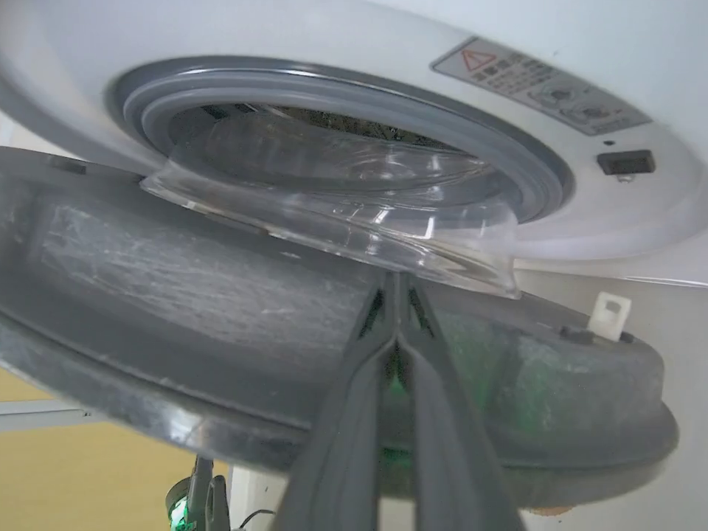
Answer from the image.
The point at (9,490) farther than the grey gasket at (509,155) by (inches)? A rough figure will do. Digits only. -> 34
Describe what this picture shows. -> A gripper reaches toward the open door of a white front-loading washing machine, with its clear glass bowl and grey rubber seal in view.
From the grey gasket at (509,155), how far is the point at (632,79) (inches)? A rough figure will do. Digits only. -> 3
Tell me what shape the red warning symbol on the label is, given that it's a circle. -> It's a triangle, not a circle.
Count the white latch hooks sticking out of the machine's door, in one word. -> One
